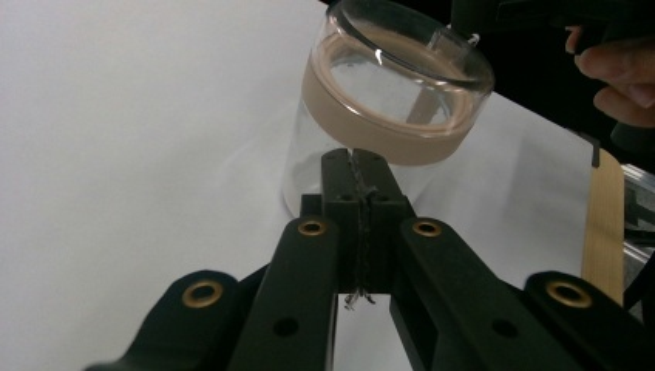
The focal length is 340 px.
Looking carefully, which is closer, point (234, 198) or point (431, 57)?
point (431, 57)

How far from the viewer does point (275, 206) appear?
0.21 m

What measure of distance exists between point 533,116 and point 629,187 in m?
1.42

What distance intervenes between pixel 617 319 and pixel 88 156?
9.72 inches

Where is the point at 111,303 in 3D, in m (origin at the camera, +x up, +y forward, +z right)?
(-0.057, 0.159, -0.102)

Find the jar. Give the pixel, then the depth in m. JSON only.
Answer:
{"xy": [386, 99], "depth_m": 0.133}

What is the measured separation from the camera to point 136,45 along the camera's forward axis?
0.891ft

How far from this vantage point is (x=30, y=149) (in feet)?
0.65

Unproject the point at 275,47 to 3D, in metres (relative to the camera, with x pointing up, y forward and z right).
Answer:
(0.127, 0.307, -0.046)

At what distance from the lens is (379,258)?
87 mm

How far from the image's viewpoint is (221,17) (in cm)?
31.7

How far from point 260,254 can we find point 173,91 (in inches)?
5.76

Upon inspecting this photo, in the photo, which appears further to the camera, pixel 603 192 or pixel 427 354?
pixel 603 192

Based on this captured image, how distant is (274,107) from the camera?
260 millimetres

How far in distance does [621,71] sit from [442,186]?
0.386ft

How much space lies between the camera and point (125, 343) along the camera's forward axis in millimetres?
151

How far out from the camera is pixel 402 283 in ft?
0.26

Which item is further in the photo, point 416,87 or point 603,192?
point 603,192
